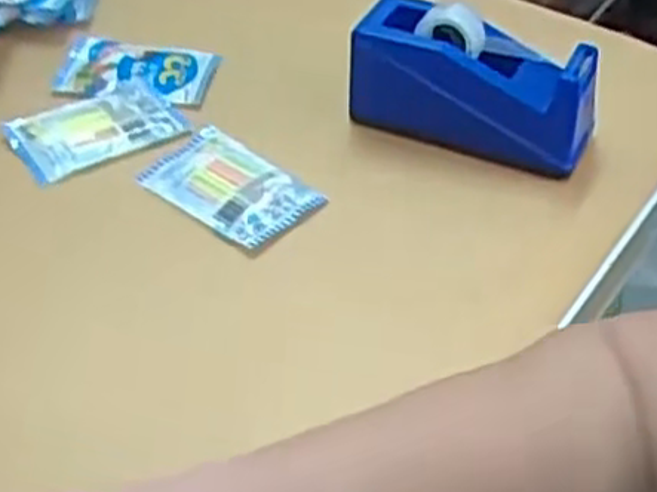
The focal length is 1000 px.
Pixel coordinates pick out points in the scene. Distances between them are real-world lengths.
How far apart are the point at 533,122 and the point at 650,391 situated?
0.999 ft

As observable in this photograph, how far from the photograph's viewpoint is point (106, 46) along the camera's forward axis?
2.351 ft

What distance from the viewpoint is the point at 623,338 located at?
34.8 centimetres

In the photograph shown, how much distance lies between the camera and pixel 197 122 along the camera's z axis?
66.3 cm

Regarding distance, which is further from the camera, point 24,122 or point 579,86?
point 24,122

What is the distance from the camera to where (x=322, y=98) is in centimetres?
66.6

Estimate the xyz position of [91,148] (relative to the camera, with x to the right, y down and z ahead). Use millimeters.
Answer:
(-145, -59, 622)

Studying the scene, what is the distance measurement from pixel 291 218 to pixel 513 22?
0.971 feet

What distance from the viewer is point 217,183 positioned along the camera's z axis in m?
0.607

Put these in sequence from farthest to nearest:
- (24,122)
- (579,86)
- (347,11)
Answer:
(347,11) > (24,122) > (579,86)

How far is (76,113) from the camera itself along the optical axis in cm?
65.7

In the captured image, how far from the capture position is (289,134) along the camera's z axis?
0.654m

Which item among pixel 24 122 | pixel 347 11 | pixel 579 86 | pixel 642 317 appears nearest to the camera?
pixel 642 317

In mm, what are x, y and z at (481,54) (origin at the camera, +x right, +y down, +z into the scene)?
(94, -118, 614)

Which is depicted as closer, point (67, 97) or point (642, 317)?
point (642, 317)

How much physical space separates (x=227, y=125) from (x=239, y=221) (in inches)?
3.78

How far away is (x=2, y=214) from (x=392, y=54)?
0.255 meters

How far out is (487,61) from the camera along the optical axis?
2.019ft

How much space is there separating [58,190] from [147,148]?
6.4 cm

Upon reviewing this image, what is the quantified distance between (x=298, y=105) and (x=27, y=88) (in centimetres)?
18.1

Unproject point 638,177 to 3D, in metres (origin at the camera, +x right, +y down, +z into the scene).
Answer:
(0.277, -0.061, 0.882)

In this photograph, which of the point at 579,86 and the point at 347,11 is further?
the point at 347,11

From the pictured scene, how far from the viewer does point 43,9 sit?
725mm
